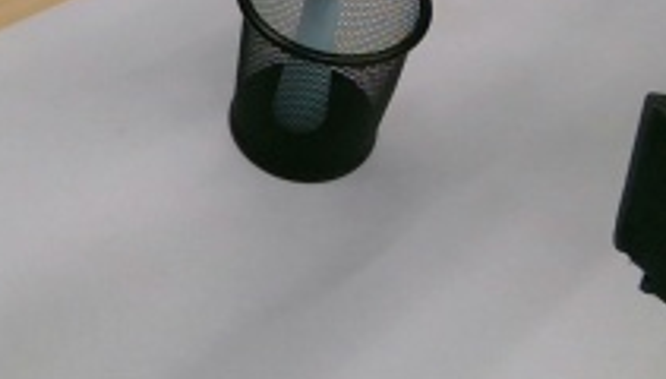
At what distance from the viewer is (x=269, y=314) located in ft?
1.067

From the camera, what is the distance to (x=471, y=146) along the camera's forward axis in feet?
1.319

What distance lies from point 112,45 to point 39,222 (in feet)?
0.414

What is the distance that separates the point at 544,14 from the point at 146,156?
0.288 metres

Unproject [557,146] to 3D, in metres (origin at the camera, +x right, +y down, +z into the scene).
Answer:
(0.127, -0.026, 0.413)

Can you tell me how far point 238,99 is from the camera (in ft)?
1.158

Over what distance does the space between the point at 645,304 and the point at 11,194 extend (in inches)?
12.62

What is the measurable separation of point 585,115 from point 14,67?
0.341 metres

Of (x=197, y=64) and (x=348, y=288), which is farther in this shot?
(x=197, y=64)

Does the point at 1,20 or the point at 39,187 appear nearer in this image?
the point at 39,187

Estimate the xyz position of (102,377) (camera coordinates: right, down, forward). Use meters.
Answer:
(-0.100, 0.081, 0.295)

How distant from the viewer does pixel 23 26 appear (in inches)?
15.54

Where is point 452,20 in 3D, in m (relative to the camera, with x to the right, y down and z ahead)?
(0.078, -0.113, 0.460)

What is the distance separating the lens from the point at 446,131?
15.98 inches

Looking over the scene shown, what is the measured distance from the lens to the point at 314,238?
351 millimetres

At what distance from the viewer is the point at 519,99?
0.429 m

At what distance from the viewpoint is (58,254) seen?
0.321 meters

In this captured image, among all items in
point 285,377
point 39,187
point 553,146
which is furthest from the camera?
point 553,146

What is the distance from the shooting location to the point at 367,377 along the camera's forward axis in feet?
1.044

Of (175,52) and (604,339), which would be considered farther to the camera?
(175,52)

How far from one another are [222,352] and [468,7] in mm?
288

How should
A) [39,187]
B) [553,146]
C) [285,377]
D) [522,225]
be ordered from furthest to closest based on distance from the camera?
[553,146], [522,225], [39,187], [285,377]

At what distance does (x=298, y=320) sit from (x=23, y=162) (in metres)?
0.164
